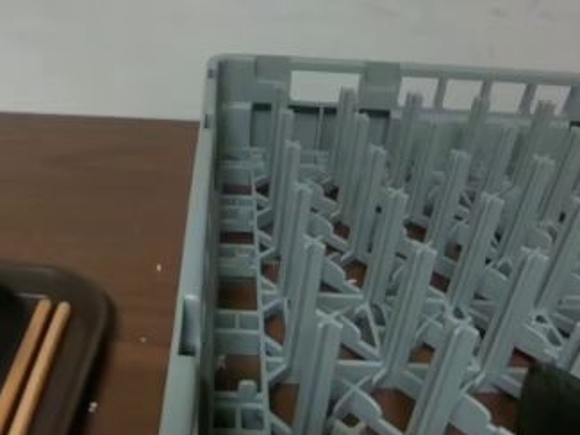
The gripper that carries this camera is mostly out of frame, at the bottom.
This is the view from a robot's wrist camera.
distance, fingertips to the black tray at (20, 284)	11.9 in
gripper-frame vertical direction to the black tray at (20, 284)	down
